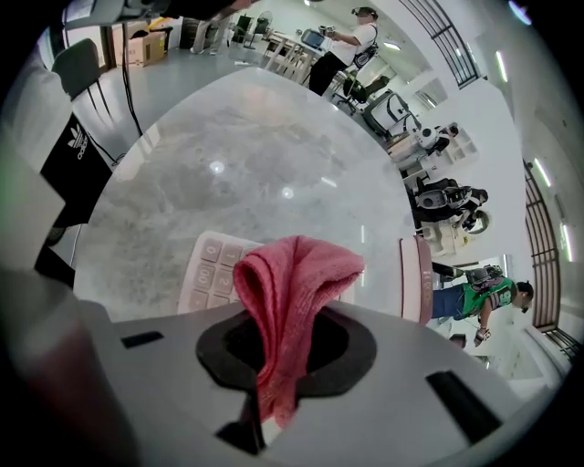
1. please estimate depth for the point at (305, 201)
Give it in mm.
181 mm
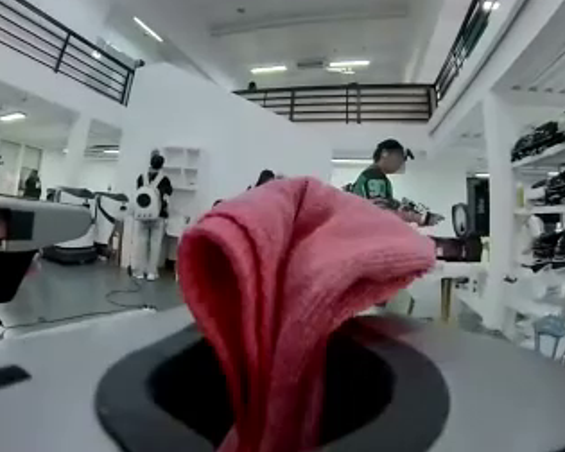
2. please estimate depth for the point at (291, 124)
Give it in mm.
3835 mm
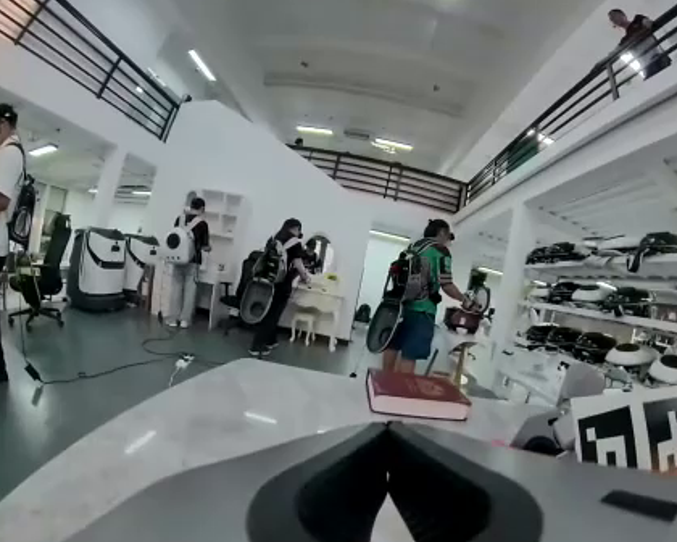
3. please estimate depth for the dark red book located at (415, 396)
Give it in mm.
447 mm
